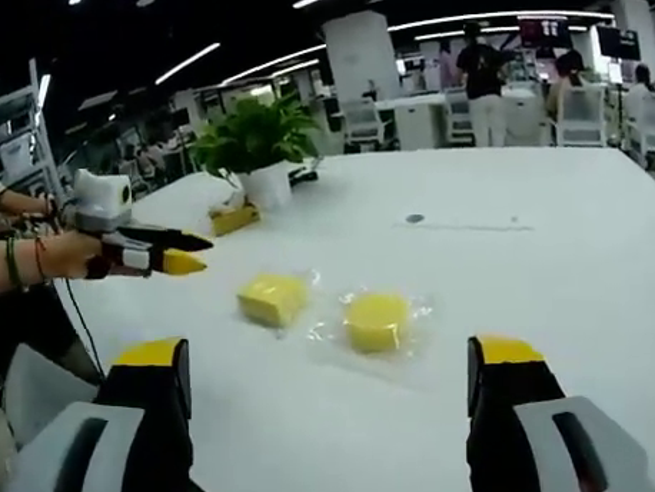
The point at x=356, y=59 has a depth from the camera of 4929 mm.
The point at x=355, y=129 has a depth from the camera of 3546 mm.
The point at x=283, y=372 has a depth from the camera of 356 mm.
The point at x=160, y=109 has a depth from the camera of 4809 mm.
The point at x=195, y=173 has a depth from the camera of 1918 mm.
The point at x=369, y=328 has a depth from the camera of 344 mm.
